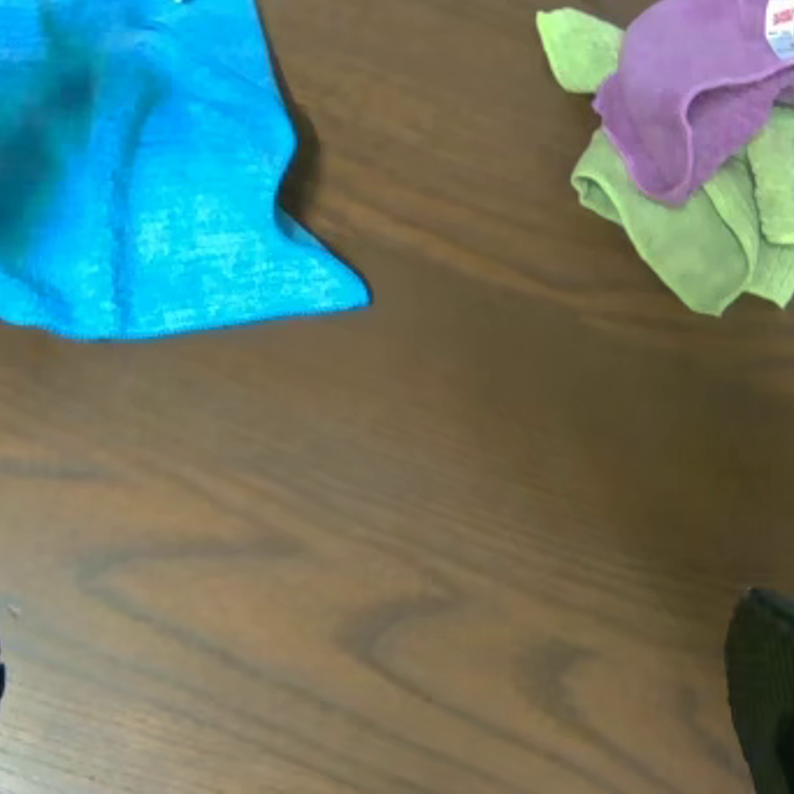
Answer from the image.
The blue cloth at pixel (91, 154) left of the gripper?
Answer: Yes
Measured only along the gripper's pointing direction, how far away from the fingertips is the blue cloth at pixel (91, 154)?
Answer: Around 14.9 inches
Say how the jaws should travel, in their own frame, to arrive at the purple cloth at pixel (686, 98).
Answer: Right by 7.1 inches, up by 1.5 inches, forward by 14.3 inches
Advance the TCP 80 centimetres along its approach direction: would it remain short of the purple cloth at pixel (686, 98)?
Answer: No
